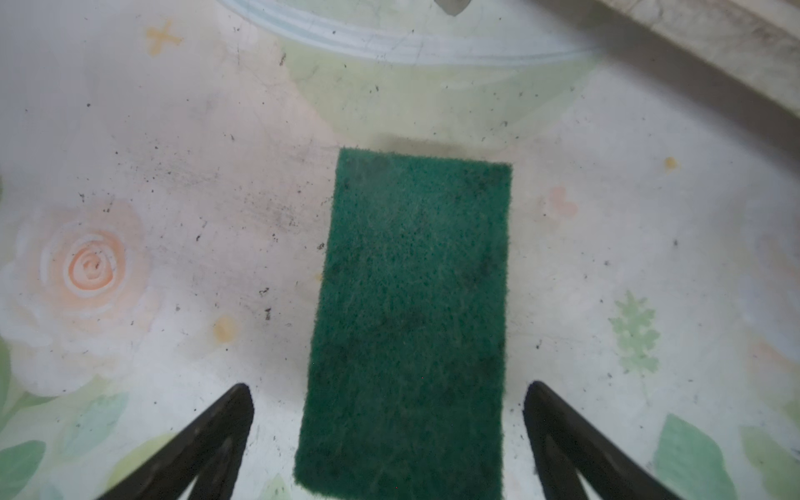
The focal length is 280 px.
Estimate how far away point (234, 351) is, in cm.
14.1
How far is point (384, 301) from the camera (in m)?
0.10
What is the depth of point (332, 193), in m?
0.15
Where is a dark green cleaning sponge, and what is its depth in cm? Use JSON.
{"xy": [401, 433], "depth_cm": 9.4}
